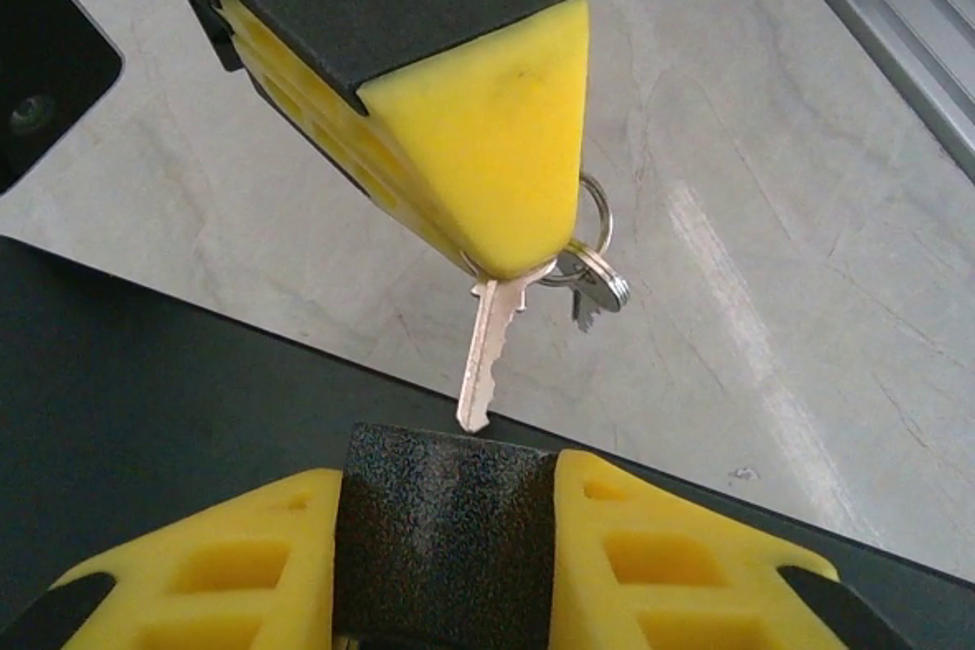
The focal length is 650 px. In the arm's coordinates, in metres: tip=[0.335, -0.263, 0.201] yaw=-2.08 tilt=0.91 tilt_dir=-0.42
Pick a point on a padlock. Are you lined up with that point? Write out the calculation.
Padlock: at (444, 527)
Where the gripper would land if lowered straight down: (443, 501)
Error right in the image: about 0.001 m
Error up in the image: about -0.004 m
Image right, in the arm's axes = (cos(yaw), sin(yaw)) = (cos(-2.08), sin(-2.08)) = (-0.487, -0.873)
Image up, in the arm's axes = (-sin(yaw), cos(yaw)) = (0.873, -0.487)
Move = error right * image right + error up * image up = 0.001 * (-0.487, -0.873) + (-0.004) * (0.873, -0.487) = (-0.004, 0.001) m
Goal = tip + move = (0.335, -0.263) + (-0.004, 0.001) = (0.331, -0.262) m
Distance to move = sqrt((-0.004)^2 + 0.001^2) = 0.004 m
Lined up (within 0.02 m)? 0.004 < 0.02, so yes
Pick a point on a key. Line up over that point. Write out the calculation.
Key: at (484, 350)
Where the gripper would land if lowered straight down: (443, 501)
Error right in the image: about 0.007 m
Error up in the image: about 0.020 m
Image right, in the arm's axes = (cos(yaw), sin(yaw)) = (cos(-2.08), sin(-2.08)) = (-0.487, -0.873)
Image up, in the arm's axes = (-sin(yaw), cos(yaw)) = (0.873, -0.487)
Move = error right * image right + error up * image up = 0.007 * (-0.487, -0.873) + 0.020 * (0.873, -0.487) = (0.014, -0.016) m
Goal = tip + move = (0.335, -0.263) + (0.014, -0.016) = (0.349, -0.279) m
Distance to move = sqrt(0.014^2 + (-0.016)^2) = 0.021 m
Already lined up (within 0.02 m)? 0.021 >= 0.02, so no
